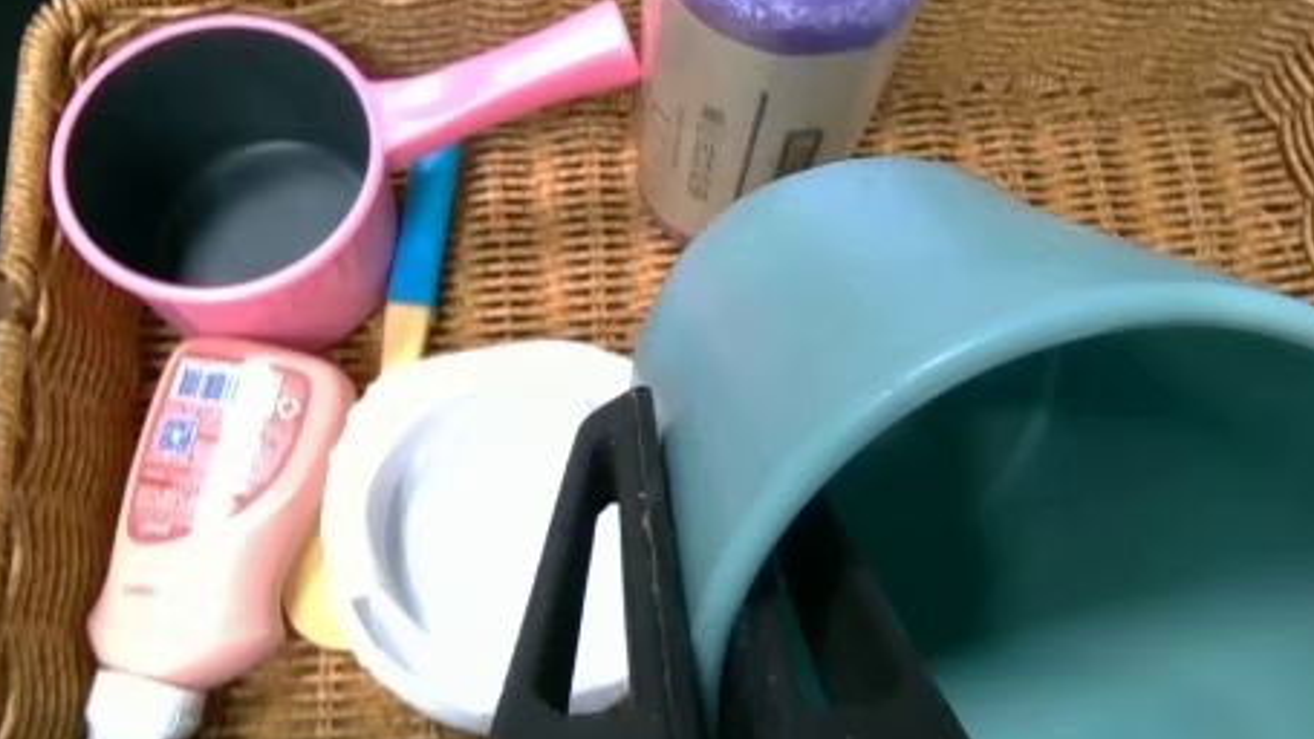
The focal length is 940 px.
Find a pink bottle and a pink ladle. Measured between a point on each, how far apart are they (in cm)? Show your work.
Pink bottle: at (212, 515), depth ≈ 24.4 cm
Pink ladle: at (226, 171), depth ≈ 29.3 cm
Difference in the image plane ≈ 10.6 cm
Depth difference = 29.3 - 24.4 = 4.9 cm
Total distance = √(difference in the image plane² + depth difference²) = √(10.6² + 4.9²) = 11.7 cm
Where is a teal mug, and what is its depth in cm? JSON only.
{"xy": [1139, 601], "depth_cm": 13.7}
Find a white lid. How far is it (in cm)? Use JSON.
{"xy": [460, 526], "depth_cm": 24.5}
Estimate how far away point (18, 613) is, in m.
0.216
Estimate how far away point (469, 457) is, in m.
0.249
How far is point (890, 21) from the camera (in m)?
0.202
